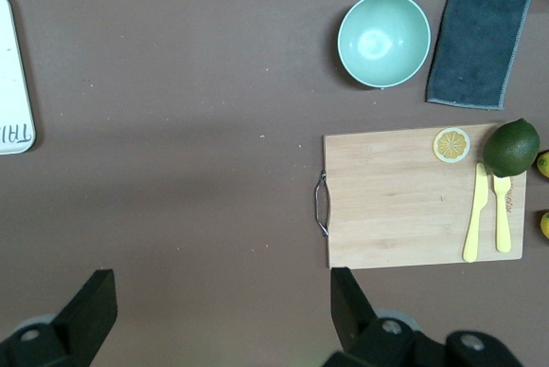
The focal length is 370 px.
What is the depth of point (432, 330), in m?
0.66
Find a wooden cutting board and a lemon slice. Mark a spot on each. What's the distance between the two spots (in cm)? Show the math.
Wooden cutting board: at (400, 203), depth ≈ 60.9 cm
Lemon slice: at (451, 143), depth ≈ 58.7 cm
Gap across the image ≈ 12.3 cm
Depth gap = 60.9 - 58.7 = 2.2 cm
Straight-line distance = sqrt(gap across the image^2 + depth gap^2) = sqrt(12.3^2 + 2.2^2) = 12.5 cm
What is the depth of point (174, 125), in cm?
60.7
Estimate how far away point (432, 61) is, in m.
0.58
